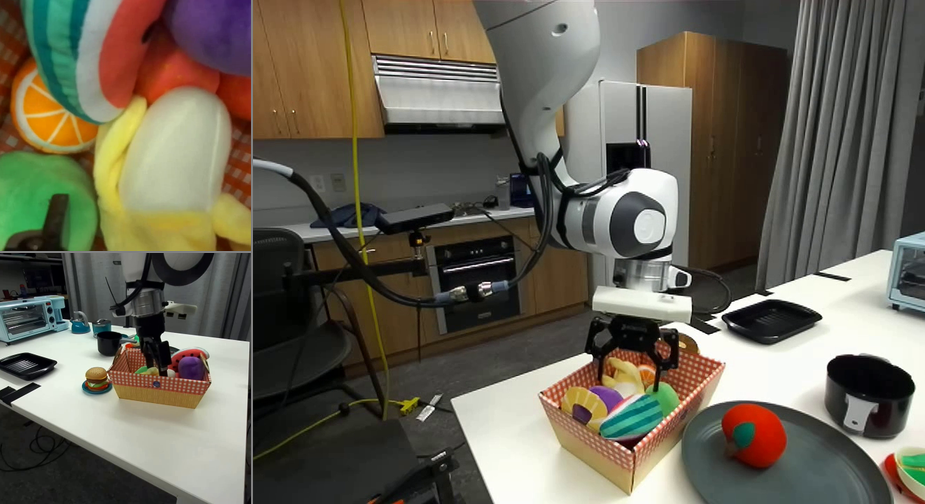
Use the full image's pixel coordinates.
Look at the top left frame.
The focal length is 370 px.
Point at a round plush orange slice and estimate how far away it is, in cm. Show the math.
Pixel: (48, 120)
Opposite edges: (12, 83), (78, 152)
Size in pixels = sqrt((78 - 12)^2 + (152 - 83)^2) = 95 px
Physical size ≈ 4.8 cm
Depth = focal length * physical size / size in pixels = 370 * 4.8 / 95 = 18.7 cm
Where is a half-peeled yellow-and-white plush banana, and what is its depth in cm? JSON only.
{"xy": [172, 187], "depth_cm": 15.4}
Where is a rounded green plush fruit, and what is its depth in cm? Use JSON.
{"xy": [37, 193], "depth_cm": 17.0}
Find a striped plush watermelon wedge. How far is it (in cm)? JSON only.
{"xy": [86, 41], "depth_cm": 11.6}
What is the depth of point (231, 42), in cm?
12.2
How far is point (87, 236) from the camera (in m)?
0.18
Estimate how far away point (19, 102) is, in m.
0.18
